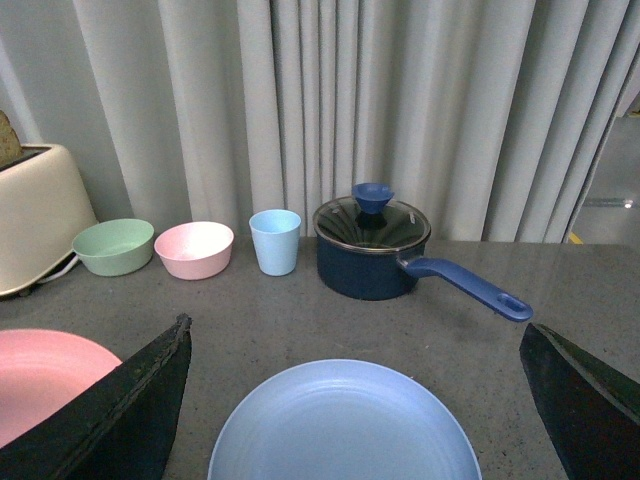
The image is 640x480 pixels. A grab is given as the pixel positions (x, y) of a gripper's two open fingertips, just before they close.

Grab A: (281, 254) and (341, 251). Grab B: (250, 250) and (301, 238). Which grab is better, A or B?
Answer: B

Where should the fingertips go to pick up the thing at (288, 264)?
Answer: [[246, 250], [305, 246]]

